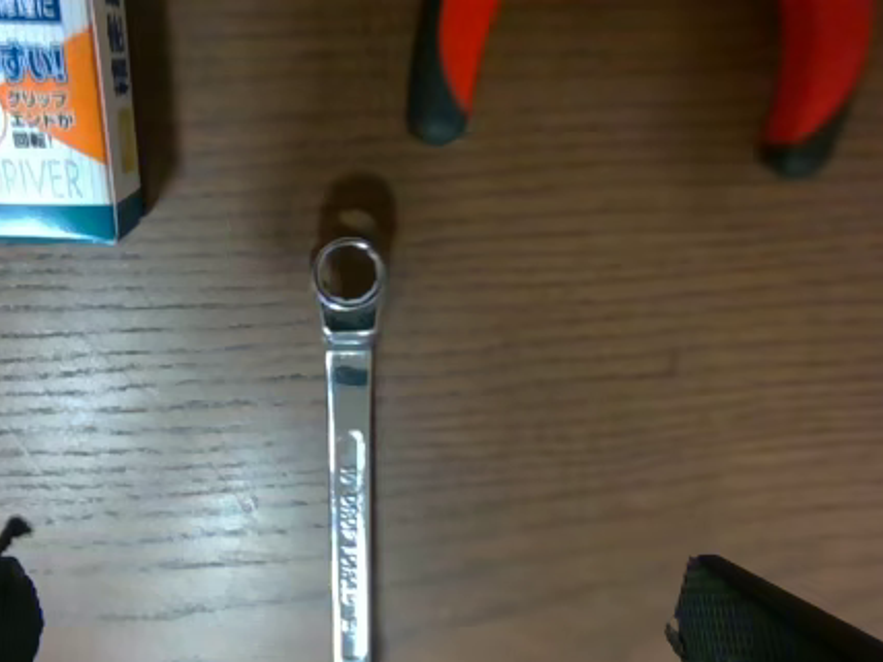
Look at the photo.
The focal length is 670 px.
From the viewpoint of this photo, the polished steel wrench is 5 inches away.
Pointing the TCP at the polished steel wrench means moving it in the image up.
